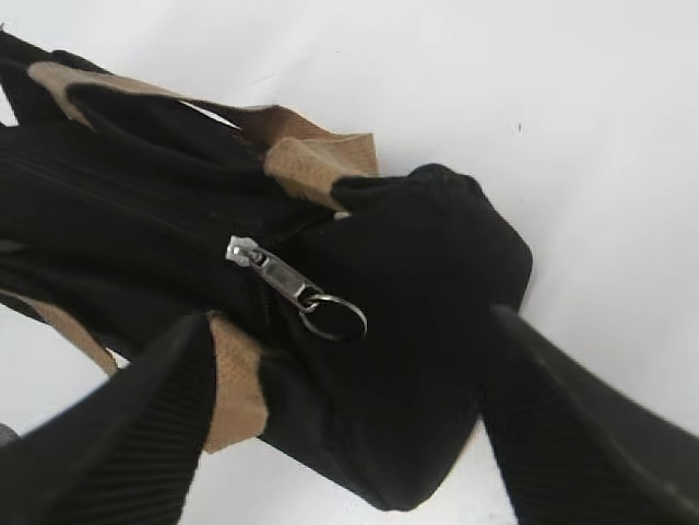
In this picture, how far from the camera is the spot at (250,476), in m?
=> 0.336 meters
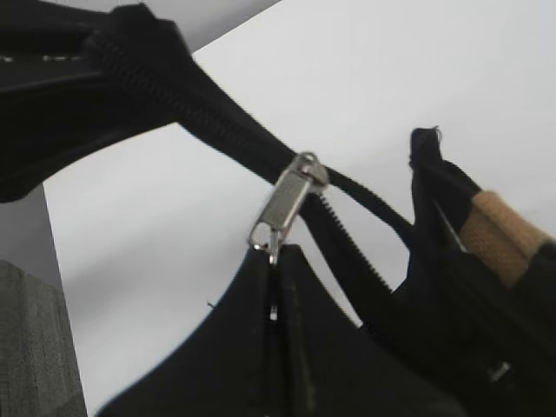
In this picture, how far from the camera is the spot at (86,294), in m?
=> 0.388 meters
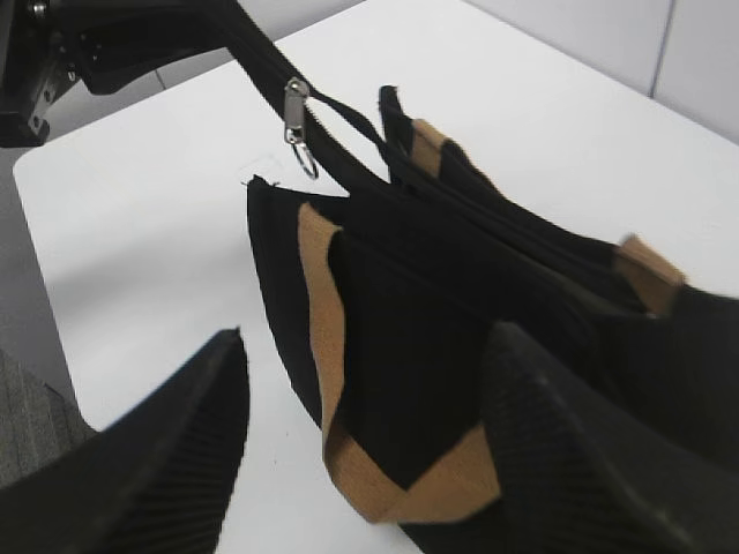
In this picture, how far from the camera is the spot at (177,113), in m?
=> 0.657 meters
